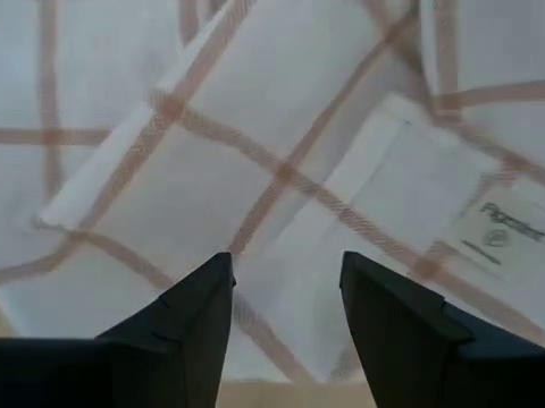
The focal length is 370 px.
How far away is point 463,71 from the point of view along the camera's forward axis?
133 millimetres

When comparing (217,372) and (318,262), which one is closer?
(217,372)

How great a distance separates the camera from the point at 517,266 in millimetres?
134

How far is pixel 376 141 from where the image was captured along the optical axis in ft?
0.459

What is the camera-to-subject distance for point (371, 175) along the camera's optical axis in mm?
140

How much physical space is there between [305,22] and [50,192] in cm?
11.9

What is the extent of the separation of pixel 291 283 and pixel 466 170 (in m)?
0.075

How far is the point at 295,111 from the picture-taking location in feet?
0.460

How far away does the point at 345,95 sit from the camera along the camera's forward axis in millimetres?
140

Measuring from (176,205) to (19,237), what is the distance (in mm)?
65

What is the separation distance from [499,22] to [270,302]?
0.126 meters

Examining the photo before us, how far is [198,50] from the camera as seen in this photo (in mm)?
138

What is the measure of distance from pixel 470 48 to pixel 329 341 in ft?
0.381

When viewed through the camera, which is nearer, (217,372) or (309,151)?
(217,372)

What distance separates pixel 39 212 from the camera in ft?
0.457

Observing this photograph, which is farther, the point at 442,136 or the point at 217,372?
the point at 442,136

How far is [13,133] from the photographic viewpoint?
0.451 ft

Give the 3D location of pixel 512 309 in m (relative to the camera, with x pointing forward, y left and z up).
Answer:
(0.134, -0.083, -0.037)

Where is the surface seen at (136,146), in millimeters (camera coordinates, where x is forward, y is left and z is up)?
(140, 53, 22)

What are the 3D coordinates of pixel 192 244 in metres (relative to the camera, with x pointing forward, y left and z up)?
(0.142, 0.032, -0.016)
